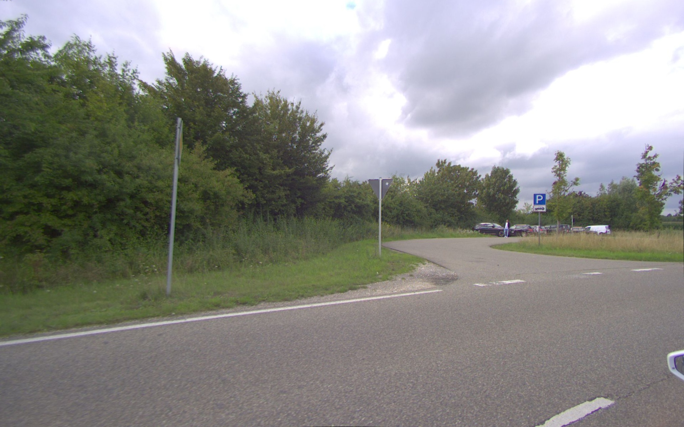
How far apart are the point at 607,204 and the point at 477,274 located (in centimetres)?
7260

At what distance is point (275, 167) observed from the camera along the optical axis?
17707 mm

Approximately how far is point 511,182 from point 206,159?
55.8 metres

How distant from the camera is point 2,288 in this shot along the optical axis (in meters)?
6.87

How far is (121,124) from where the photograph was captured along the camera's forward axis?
10.5 m

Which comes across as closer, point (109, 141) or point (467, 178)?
point (109, 141)

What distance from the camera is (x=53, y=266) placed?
302 inches

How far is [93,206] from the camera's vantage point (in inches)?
371

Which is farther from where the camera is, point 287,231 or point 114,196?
point 287,231

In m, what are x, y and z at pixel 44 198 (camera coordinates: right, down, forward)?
(-7.10, -0.40, 8.31)

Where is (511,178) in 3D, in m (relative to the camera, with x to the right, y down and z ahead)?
(28.12, -6.08, 59.00)

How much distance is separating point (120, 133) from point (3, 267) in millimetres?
4563

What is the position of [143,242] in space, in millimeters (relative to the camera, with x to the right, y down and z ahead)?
(-5757, 721, 10009)

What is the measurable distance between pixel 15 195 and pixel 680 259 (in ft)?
66.1

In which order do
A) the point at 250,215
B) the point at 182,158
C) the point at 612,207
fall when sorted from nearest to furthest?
1. the point at 182,158
2. the point at 250,215
3. the point at 612,207

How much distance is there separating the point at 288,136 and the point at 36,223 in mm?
12346

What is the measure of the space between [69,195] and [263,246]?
5.46 meters

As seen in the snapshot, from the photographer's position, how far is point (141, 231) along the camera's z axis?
10.4m

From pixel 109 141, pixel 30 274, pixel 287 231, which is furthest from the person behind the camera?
pixel 287 231

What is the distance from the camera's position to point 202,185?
11.4m

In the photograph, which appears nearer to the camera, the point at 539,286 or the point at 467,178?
the point at 539,286

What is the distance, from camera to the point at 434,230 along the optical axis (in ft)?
110

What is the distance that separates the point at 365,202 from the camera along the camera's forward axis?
85.8 ft
